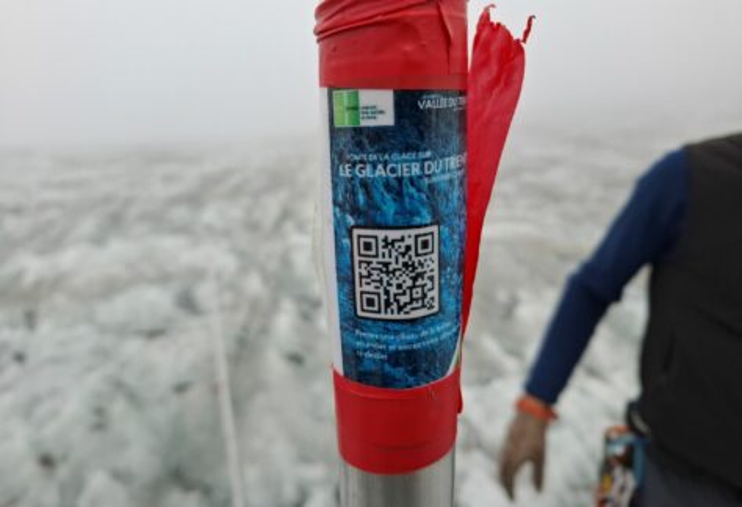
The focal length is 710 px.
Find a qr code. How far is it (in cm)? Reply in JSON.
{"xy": [396, 273], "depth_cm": 34.0}
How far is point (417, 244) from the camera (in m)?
0.335
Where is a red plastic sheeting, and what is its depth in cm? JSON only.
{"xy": [487, 127], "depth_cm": 36.0}
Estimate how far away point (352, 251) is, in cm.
34.1
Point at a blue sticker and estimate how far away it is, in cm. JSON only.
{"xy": [399, 230], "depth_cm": 33.1}
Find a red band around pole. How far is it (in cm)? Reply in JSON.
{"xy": [396, 424], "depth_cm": 36.3}
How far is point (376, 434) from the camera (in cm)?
36.7
